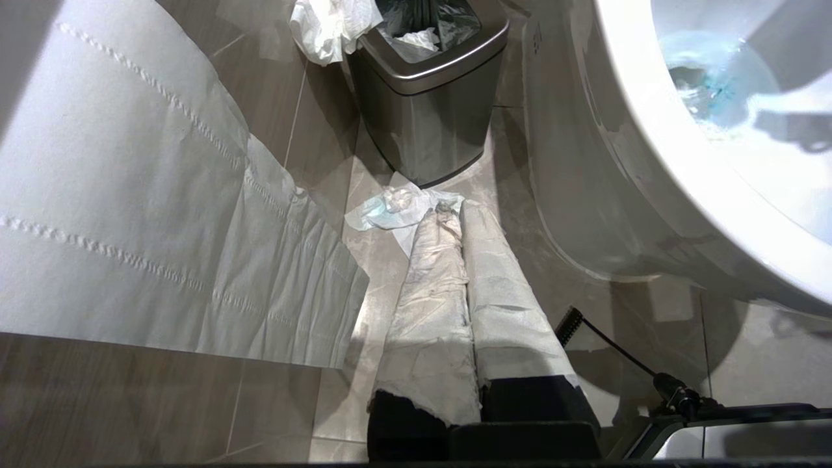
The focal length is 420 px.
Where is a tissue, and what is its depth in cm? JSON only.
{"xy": [330, 21], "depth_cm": 52.5}
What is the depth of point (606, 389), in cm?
65.5
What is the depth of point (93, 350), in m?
0.24
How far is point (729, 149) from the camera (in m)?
0.50
